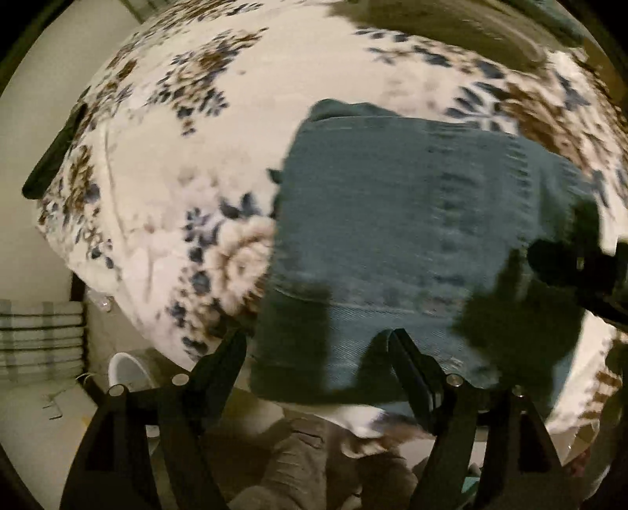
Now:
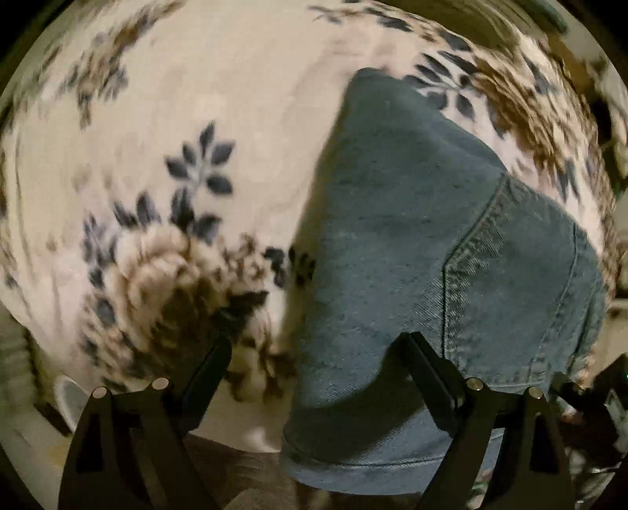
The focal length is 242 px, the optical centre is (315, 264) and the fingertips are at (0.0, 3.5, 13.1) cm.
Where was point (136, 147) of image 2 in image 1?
[241, 157]
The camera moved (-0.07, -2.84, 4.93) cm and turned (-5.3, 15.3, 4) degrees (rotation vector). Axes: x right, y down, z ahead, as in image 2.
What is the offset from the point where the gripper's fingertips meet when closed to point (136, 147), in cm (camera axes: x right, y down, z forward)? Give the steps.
Match in image 1: (241, 157)
Lens distortion: too large to triangulate
Estimated depth ≈ 12.5 cm
Right of the camera ≈ -13.2 cm
Down from the camera ≈ -8.6 cm
From the fingertips = (right, down, depth) - fingertips = (-13.2, -8.6, 12.5) - (0.0, 3.5, 13.1) = (-13.2, -12.1, -0.6) cm
Between the fingers? no
